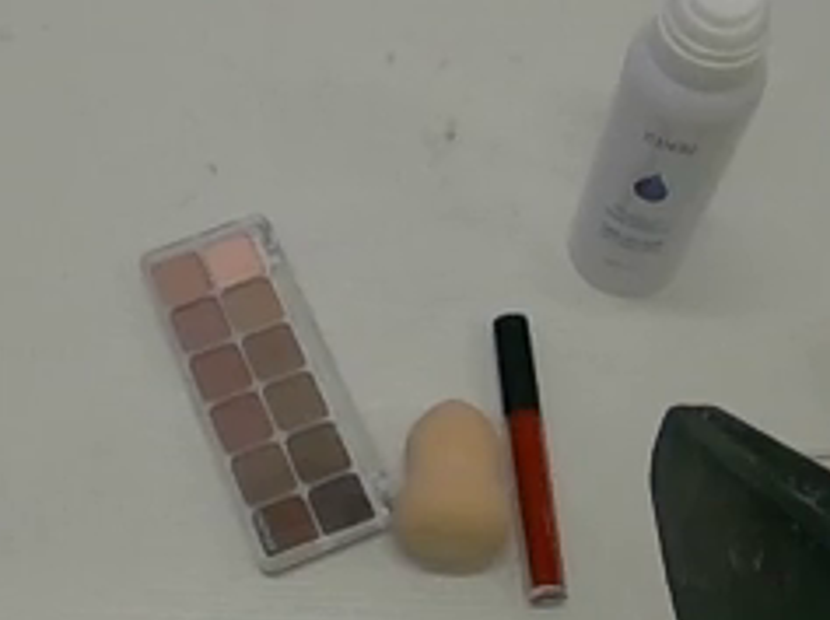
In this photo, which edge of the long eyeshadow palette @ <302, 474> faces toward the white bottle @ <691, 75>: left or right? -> right
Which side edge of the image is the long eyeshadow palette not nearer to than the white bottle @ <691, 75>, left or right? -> right
